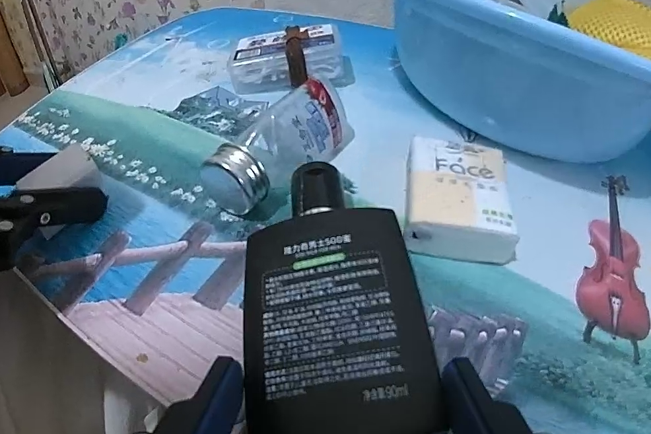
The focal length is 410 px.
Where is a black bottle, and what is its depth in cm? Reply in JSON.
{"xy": [341, 373], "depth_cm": 11.5}
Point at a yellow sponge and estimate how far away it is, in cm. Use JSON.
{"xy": [613, 18], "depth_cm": 15.6}
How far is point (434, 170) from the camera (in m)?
0.178
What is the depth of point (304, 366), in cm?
11.7
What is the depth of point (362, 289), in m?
0.132
